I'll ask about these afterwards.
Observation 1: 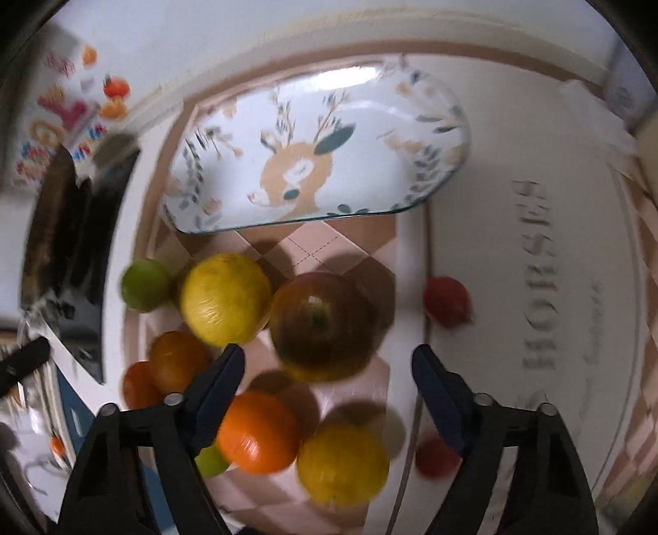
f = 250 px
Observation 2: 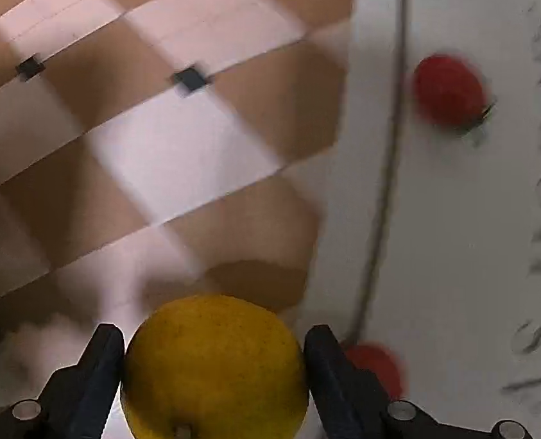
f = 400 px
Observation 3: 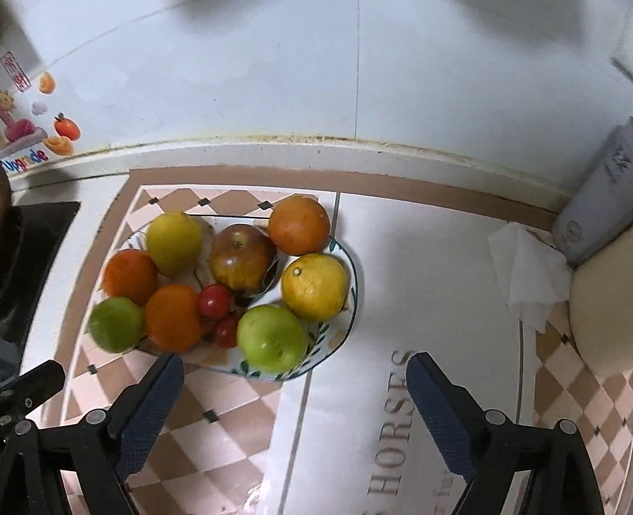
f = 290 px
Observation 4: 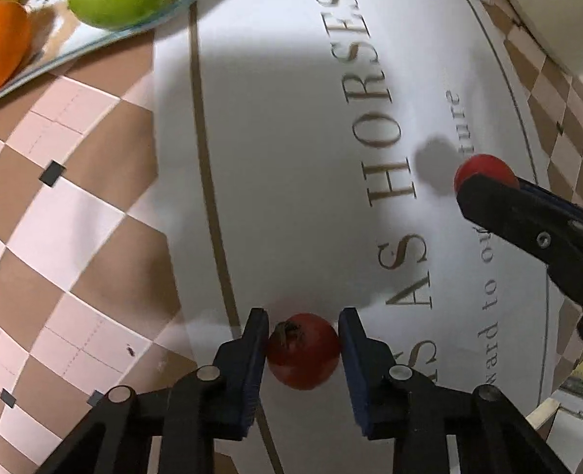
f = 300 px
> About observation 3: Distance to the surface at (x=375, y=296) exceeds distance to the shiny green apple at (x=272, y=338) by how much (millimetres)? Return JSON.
{"value_mm": 75}
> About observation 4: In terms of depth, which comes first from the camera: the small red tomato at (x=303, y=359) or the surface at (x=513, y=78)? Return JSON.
{"value": "small red tomato at (x=303, y=359)"}
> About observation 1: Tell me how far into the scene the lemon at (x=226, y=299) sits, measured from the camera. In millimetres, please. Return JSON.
{"value_mm": 141}
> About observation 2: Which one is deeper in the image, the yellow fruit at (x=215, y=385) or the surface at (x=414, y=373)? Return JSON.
{"value": "surface at (x=414, y=373)"}
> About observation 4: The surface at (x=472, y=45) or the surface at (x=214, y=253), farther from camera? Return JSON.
{"value": "surface at (x=472, y=45)"}
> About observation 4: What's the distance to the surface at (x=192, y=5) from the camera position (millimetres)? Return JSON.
{"value_mm": 126}
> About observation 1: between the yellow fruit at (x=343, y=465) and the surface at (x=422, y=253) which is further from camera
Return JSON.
{"value": "surface at (x=422, y=253)"}
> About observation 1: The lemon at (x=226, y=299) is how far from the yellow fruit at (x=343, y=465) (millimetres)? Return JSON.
{"value_mm": 113}
